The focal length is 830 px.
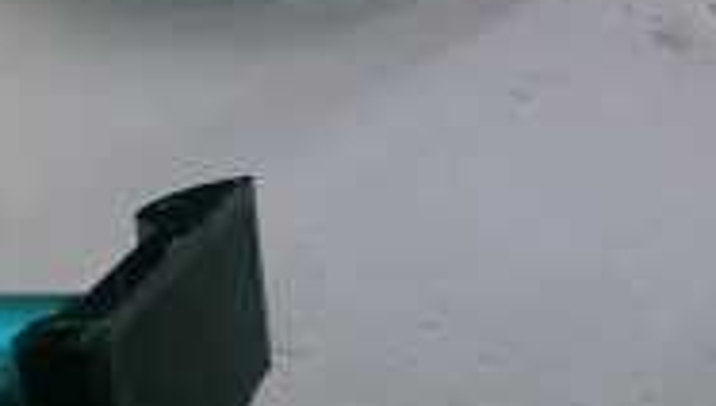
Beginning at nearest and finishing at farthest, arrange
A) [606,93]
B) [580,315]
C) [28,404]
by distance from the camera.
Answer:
[28,404], [580,315], [606,93]

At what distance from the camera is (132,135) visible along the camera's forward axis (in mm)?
166

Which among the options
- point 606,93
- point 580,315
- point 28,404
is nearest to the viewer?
point 28,404

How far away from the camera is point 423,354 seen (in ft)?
0.441

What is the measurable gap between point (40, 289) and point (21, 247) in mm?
11

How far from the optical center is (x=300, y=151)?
162 mm

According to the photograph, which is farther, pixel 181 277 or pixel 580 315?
pixel 580 315

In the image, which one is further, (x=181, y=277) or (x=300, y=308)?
(x=300, y=308)

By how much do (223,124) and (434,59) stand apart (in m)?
0.045

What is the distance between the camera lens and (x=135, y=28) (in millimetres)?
185

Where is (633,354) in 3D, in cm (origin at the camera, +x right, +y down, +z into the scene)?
(4.5, 2.5, 13.2)

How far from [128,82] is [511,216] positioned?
81 mm

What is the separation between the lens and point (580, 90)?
0.169m

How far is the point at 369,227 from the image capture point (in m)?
0.150

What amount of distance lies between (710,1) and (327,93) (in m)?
0.092

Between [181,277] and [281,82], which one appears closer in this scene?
[181,277]

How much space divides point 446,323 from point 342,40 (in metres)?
0.071

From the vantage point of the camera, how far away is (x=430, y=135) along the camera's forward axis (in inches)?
6.41

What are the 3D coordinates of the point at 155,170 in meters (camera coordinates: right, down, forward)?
(-0.036, -0.006, 0.160)

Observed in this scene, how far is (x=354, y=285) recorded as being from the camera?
0.470ft

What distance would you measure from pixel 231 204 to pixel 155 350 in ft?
0.079

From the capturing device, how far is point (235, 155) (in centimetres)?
16.2

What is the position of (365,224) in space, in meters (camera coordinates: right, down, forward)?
(0.002, 0.004, 0.151)
